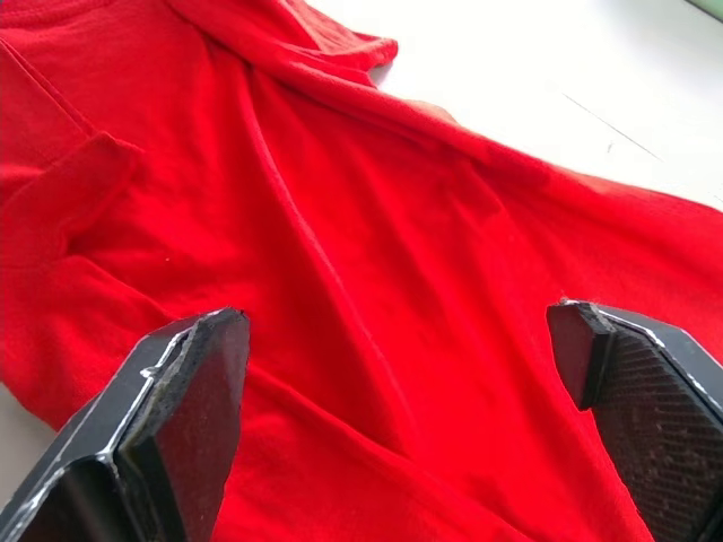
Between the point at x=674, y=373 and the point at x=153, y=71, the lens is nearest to the point at x=674, y=373.
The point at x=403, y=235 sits 21.1 centimeters from the camera.
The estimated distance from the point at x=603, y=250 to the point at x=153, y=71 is 25.5 centimeters.
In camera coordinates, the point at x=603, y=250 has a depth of 23.1 centimeters.
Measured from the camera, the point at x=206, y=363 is 7.2 centimeters away.
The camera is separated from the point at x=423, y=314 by 19.0 centimeters.
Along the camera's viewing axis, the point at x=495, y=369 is 18.1 centimeters out.
